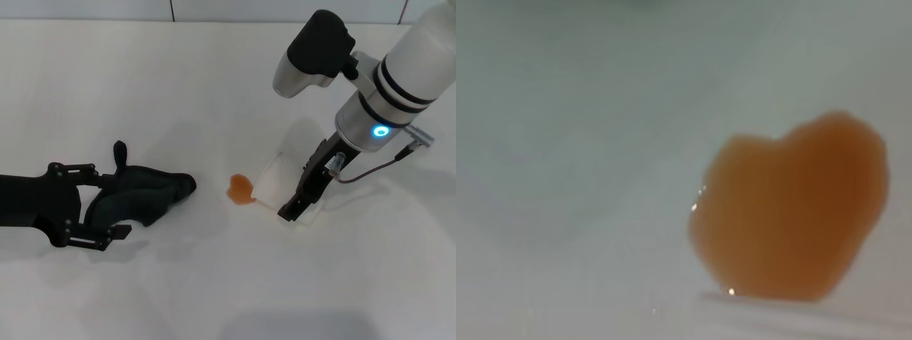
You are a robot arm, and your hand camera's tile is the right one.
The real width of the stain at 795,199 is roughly 1.5 inches.
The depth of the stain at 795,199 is 9.0 inches.
